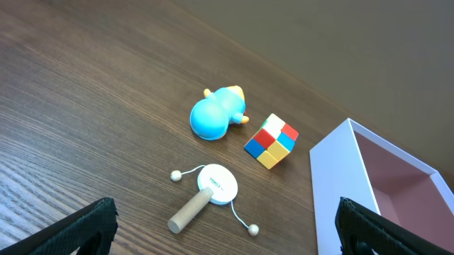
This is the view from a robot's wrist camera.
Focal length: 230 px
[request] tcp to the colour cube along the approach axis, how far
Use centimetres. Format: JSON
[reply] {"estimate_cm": 19.9}
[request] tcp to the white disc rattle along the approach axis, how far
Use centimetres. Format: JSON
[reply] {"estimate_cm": 14.3}
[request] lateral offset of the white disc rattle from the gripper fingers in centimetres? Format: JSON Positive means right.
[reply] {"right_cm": -1.2}
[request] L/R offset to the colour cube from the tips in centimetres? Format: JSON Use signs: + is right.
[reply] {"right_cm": 5.9}
